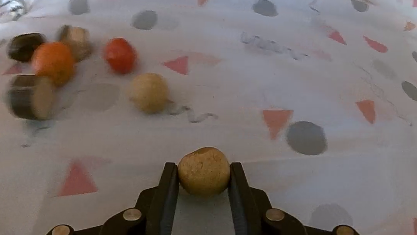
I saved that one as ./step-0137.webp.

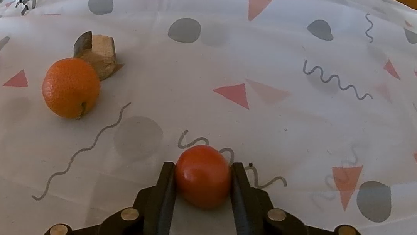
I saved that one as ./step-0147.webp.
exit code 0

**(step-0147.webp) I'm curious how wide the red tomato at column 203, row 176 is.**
Approximately 25 mm

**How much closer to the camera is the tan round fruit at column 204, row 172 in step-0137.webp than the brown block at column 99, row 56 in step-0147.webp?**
45 mm

